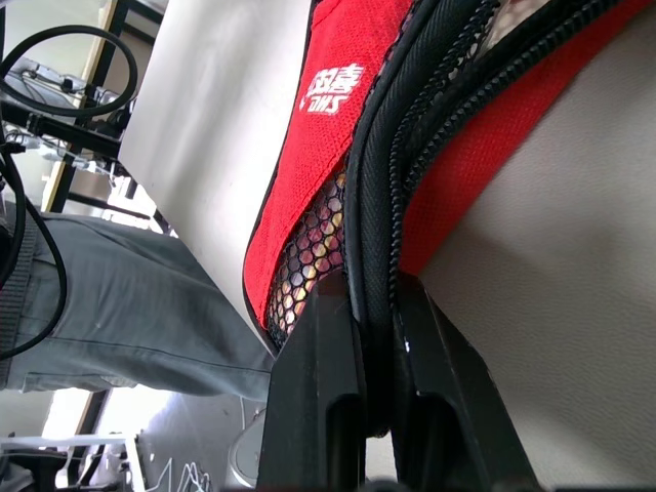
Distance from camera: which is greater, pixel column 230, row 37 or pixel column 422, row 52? Pixel column 230, row 37
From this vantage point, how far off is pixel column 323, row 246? 3.9 in
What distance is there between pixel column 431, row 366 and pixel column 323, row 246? 1.7 in
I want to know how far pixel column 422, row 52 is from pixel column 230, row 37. 12.4 in
